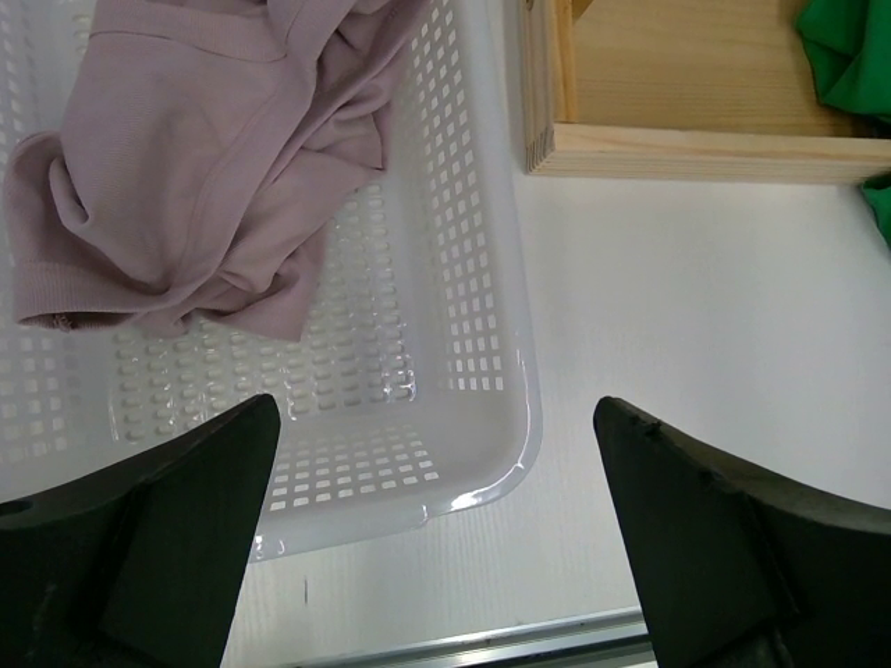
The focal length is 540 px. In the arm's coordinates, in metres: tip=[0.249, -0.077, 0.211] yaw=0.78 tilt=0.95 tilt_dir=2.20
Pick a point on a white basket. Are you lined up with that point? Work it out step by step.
White basket: pixel (407, 390)
Spot straight below the gripper: (377, 390)
Gap right in the picture ≈ 0.020 m
Gap up in the picture ≈ 0.000 m
Picture right, in the arm's axes = (cos(yaw), sin(yaw)) = (cos(0.78), sin(0.78)) = (0.711, 0.703)
Picture up, in the arm's axes = (-sin(yaw), cos(yaw)) = (-0.703, 0.711)
Move = gap right × picture right + gap up × picture up = 0.020 × (0.711, 0.703) + 0.000 × (-0.703, 0.711) = (0.014, 0.014) m
Goal = tip + move = (0.249, -0.077) + (0.014, 0.014) = (0.263, -0.063) m
Distance to move = √(0.014² + 0.014²) = 0.01980 m
Lined up (within 0.02 m)? 0.01980 < 0.02, so yes
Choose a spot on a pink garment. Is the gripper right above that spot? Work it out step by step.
Pink garment: pixel (224, 124)
Spot straight below the gripper: (377, 390)
Gap right in the picture ≈ -0.086 m
Gap up in the picture ≈ 0.138 m
Picture right, in the arm's axes = (cos(yaw), sin(yaw)) = (cos(0.78), sin(0.78)) = (0.711, 0.703)
Picture up, in the arm's axes = (-sin(yaw), cos(yaw)) = (-0.703, 0.711)
Move = gap right × picture right + gap up × picture up = -0.086 × (0.711, 0.703) + 0.138 × (-0.703, 0.711) = (-0.158, 0.038) m
Goal = tip + move = (0.249, -0.077) + (-0.158, 0.038) = (0.091, -0.039) m
Distance to move = √((-0.158)² + 0.038²) = 0.163 m
Lined up (within 0.02 m)? 0.163 ≥ 0.02, so no
